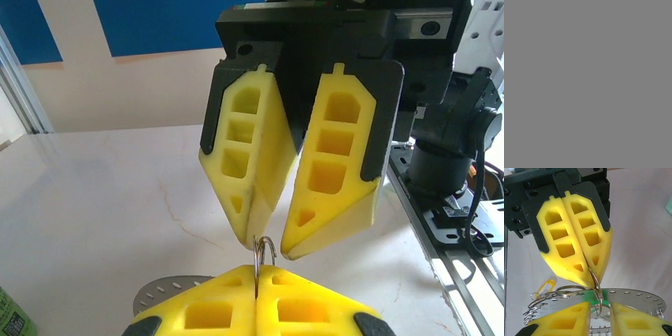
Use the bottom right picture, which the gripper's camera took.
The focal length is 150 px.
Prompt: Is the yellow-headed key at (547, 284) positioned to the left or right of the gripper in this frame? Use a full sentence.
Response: For alignment with the yellow-headed key at (547, 284), the direction of travel is left.

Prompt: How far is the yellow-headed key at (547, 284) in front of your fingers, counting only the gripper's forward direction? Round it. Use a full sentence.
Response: The approach depth from the fingertips to the yellow-headed key at (547, 284) is about 0.17 m.

